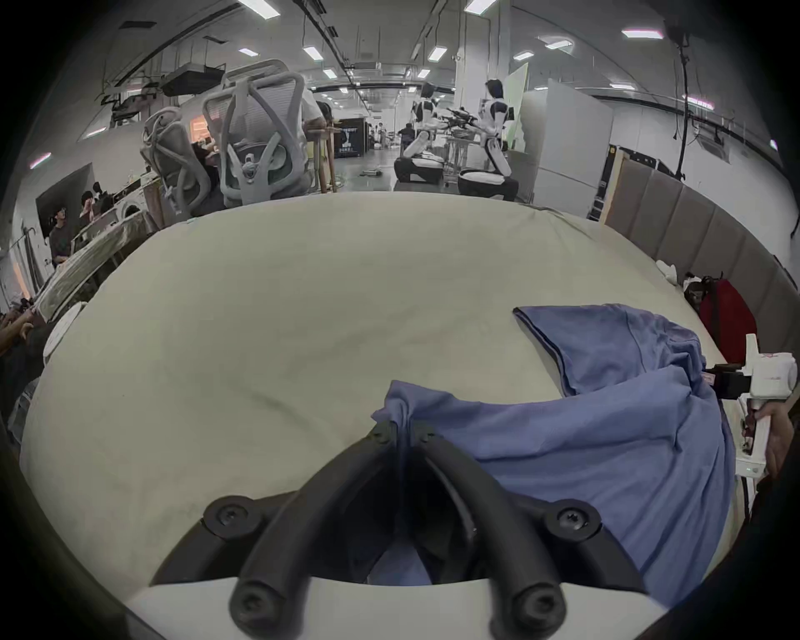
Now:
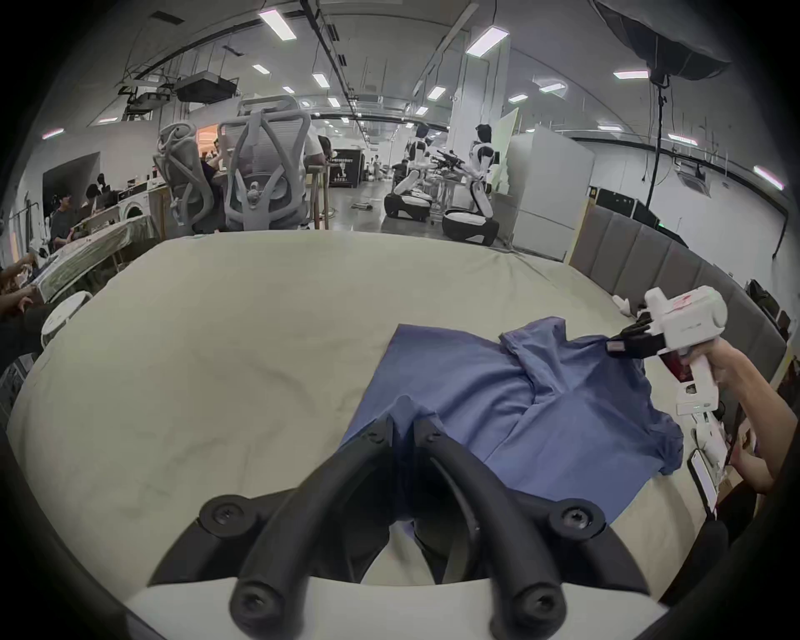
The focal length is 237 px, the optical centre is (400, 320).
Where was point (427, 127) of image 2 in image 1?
[432, 88]
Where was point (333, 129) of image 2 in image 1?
[333, 101]
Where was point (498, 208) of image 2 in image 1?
[516, 166]
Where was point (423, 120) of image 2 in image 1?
[427, 82]
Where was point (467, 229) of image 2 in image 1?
[485, 189]
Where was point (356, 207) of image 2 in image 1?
[365, 174]
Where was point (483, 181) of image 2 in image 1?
[499, 138]
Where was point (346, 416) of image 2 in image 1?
hidden
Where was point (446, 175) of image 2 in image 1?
[457, 134]
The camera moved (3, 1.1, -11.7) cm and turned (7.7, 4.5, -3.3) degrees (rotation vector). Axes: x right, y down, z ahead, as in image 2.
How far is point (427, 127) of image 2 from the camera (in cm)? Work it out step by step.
In image 1: (432, 88)
Lens distortion: too large to triangulate
Estimated depth ≈ 280.2 cm
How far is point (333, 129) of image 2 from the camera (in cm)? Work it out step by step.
In image 1: (333, 101)
Lens distortion: too large to triangulate
Estimated depth ≈ 527.3 cm
